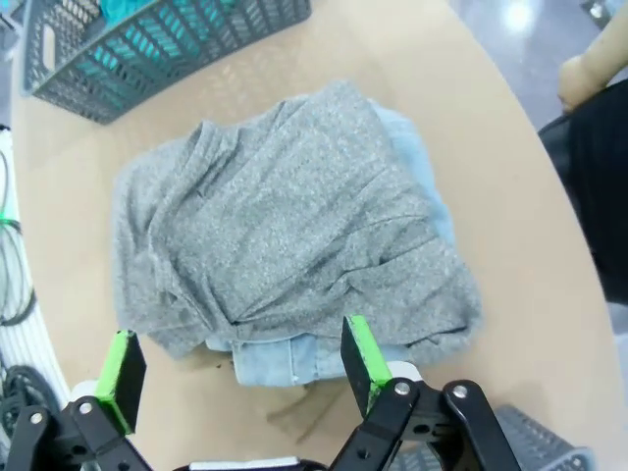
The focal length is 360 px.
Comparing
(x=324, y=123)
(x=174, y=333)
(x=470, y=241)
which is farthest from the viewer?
(x=470, y=241)

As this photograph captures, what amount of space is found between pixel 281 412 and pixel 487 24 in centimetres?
156.4

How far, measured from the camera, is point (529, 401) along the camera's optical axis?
0.944ft

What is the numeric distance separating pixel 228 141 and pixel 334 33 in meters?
0.221

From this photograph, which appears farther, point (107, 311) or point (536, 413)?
point (107, 311)

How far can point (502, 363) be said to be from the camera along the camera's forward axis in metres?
0.296

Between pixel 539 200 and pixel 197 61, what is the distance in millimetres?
383

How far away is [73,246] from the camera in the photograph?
1.211 feet

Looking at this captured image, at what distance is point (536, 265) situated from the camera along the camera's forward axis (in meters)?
0.298

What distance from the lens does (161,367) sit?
1.121 feet

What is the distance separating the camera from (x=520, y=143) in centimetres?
30.7

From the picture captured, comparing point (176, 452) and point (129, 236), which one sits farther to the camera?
point (176, 452)

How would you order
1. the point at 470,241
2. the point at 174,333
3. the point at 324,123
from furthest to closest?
the point at 470,241 → the point at 174,333 → the point at 324,123

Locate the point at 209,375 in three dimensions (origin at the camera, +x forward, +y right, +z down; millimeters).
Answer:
(334, -107, 134)

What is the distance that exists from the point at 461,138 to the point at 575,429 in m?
0.343

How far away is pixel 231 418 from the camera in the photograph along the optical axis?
0.328 metres

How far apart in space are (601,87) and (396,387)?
1.500 ft

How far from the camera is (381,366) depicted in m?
0.105

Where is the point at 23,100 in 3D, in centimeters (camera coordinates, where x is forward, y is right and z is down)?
(40.8, -48.4, -23.9)

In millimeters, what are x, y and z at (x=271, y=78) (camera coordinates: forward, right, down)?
(347, -45, -175)

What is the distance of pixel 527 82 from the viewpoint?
3.674 ft

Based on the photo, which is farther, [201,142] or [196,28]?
[196,28]

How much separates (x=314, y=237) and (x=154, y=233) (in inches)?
4.11
